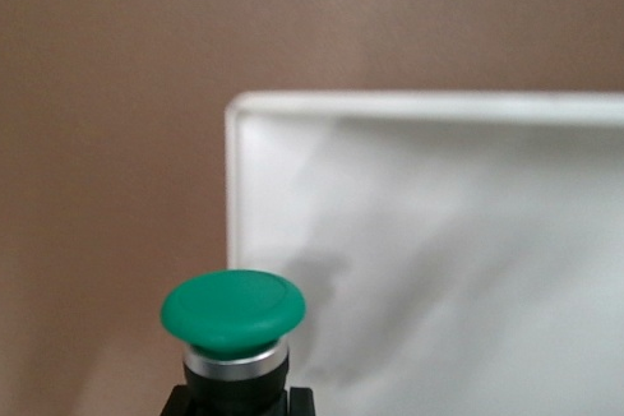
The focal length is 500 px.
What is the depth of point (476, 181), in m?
0.229
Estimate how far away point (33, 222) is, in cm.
29.2
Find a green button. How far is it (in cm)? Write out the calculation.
Location: (227, 313)
Endpoints: (165, 327), (303, 299)
Apparent size = √((303 - 165)² + (327 - 299)²) = 141 px
Physical size ≈ 4.1 cm
Distance from the camera = focal length × physical size / apparent size = 500 × 4.1 / 141 = 14.5 cm
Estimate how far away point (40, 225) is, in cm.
29.1
